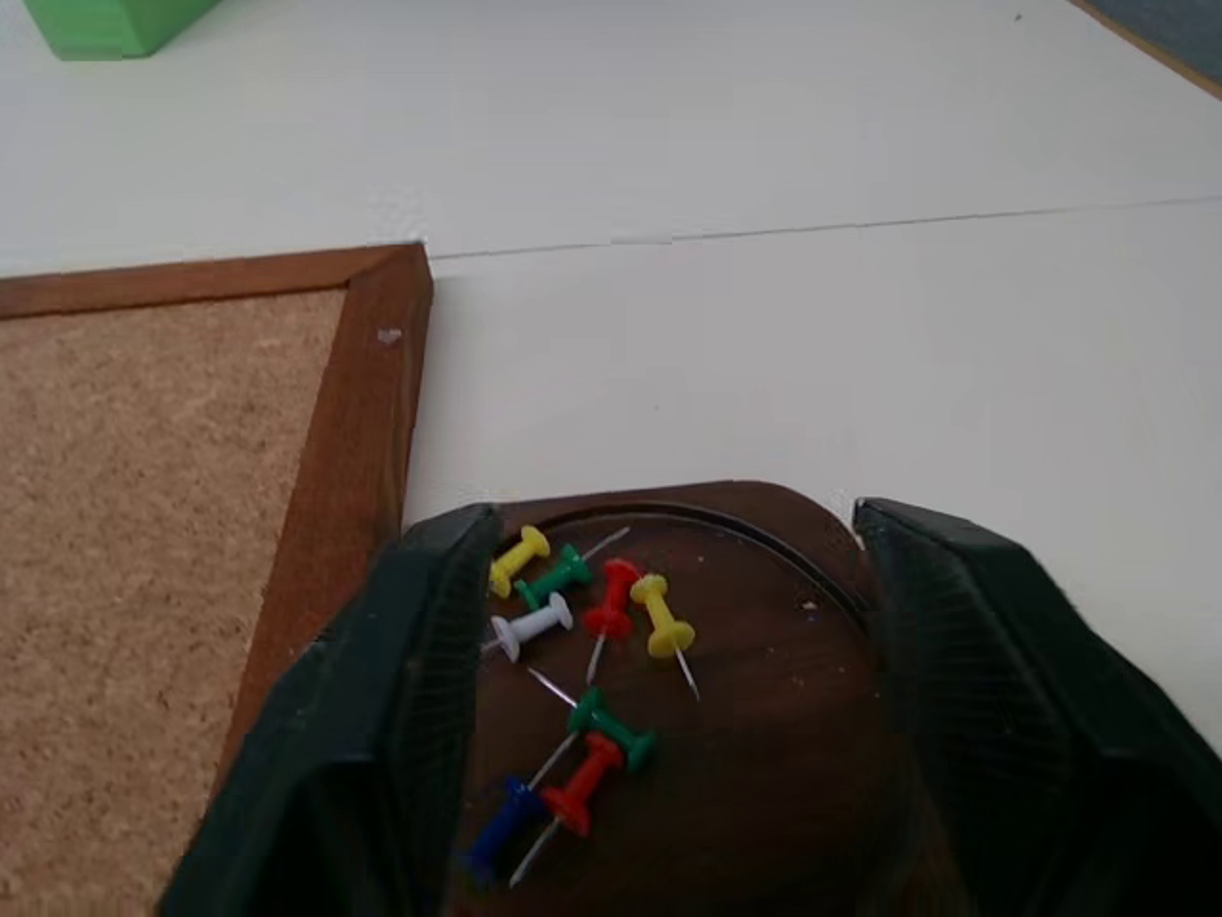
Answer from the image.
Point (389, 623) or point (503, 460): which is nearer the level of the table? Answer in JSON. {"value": "point (503, 460)"}
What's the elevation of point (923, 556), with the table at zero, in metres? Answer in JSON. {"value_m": 0.054}
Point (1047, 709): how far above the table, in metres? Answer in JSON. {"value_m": 0.062}
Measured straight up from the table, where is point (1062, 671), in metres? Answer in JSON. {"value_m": 0.063}
